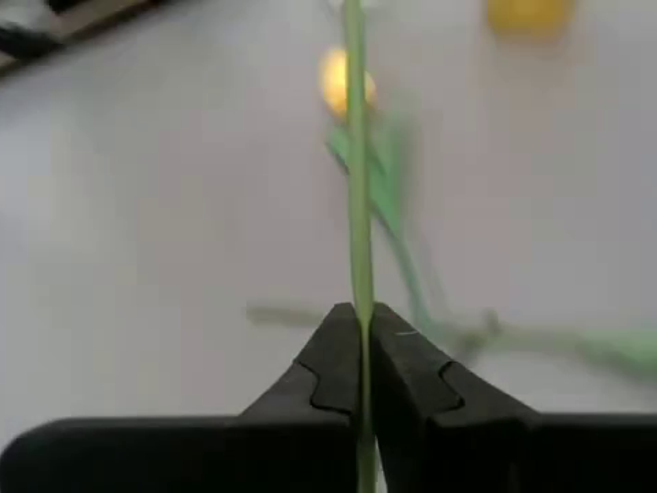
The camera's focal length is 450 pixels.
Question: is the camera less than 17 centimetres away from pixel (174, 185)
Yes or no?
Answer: No

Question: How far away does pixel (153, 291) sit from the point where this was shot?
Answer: 27.9 centimetres

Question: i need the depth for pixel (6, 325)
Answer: 29.2 centimetres

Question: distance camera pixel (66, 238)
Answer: 32.6 centimetres

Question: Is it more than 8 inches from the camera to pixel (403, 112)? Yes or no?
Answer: Yes

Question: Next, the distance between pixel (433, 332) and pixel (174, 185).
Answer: 21.8 centimetres

